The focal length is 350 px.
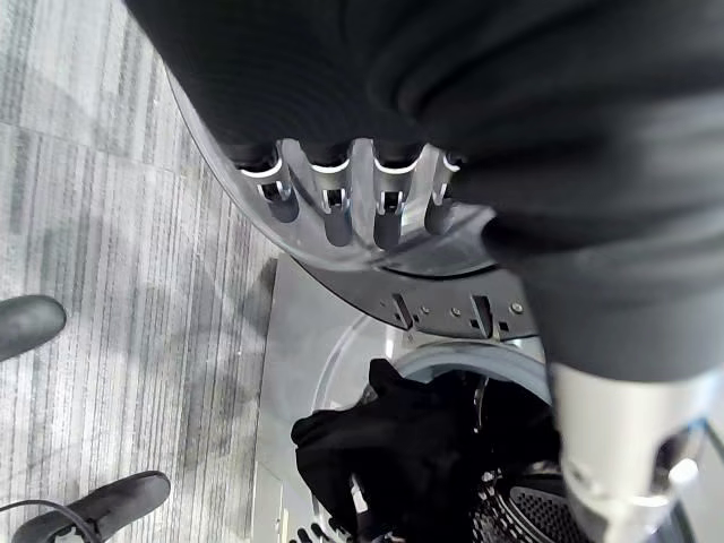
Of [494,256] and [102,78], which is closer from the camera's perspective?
[494,256]

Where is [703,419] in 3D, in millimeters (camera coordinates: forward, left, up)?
(221, -210, -80)

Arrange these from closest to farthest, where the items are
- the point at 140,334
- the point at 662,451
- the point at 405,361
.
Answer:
the point at 662,451 < the point at 405,361 < the point at 140,334

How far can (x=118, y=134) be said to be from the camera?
0.522 metres

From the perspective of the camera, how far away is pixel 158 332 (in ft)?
1.889

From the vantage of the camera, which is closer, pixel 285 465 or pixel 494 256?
pixel 494 256

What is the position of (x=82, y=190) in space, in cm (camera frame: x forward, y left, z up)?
(49.8, 40.4, 14.3)

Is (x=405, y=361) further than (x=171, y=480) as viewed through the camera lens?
No

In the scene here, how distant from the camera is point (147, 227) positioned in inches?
21.91

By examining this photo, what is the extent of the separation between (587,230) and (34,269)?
63.4 centimetres

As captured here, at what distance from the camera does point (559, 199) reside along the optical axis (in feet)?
0.198

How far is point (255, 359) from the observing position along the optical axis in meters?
0.684

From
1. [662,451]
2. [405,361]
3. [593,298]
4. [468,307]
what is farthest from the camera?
[405,361]

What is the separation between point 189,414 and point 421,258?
0.531 m

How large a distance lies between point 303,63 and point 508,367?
0.314m

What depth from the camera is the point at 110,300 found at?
1.744ft

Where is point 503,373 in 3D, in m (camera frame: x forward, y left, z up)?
(0.329, -0.125, -0.076)

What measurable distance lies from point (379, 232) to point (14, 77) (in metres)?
0.583

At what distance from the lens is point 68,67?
47.6cm

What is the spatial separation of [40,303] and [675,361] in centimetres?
62.1

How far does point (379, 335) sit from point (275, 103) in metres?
0.368

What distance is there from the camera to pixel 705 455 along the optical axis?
222 mm

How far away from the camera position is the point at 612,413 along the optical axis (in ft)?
0.270
